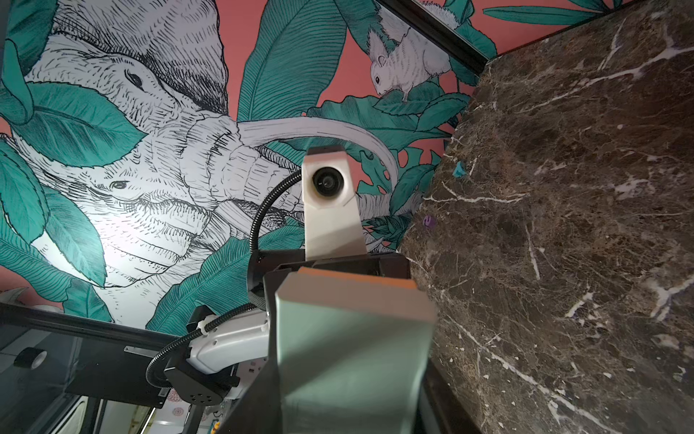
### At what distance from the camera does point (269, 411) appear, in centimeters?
Roughly 6.9 centimeters

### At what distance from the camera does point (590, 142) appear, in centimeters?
Roughly 33.3 centimeters

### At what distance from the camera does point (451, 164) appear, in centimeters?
Roughly 58.8 centimeters

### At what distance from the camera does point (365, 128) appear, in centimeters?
Roughly 62.6 centimeters

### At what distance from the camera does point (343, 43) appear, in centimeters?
Roughly 54.7 centimeters

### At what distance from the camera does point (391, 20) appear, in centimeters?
Roughly 55.0 centimeters

